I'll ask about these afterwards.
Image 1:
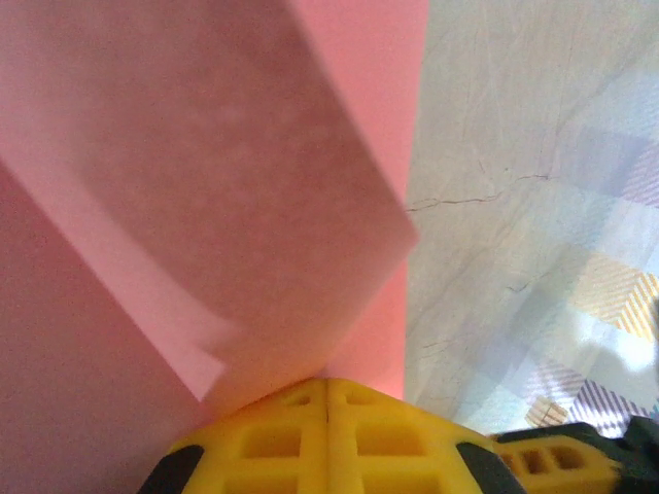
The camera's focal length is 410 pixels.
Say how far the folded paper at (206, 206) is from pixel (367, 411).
about 4.6cm
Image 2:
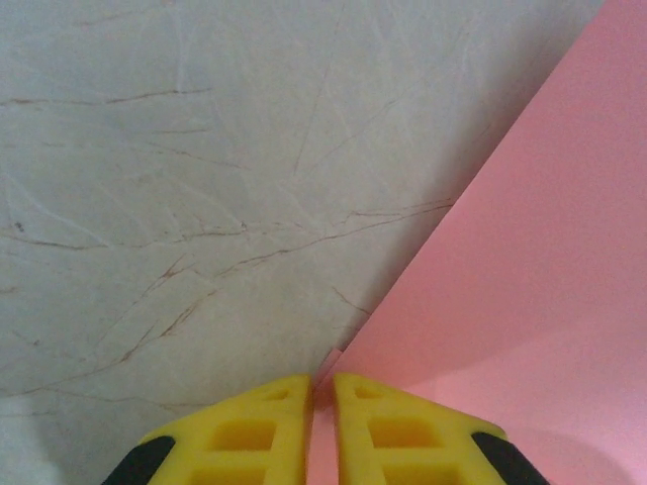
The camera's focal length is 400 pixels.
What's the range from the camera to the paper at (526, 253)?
about 9.9cm
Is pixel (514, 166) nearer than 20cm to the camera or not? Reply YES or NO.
YES
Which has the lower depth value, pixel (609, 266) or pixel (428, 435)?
pixel (428, 435)
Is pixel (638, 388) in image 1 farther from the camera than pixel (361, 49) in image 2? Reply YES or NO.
YES
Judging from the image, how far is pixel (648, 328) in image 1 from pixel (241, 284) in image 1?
about 67.1cm
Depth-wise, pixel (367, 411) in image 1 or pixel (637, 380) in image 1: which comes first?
pixel (367, 411) in image 1
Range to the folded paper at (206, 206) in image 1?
about 5.7cm
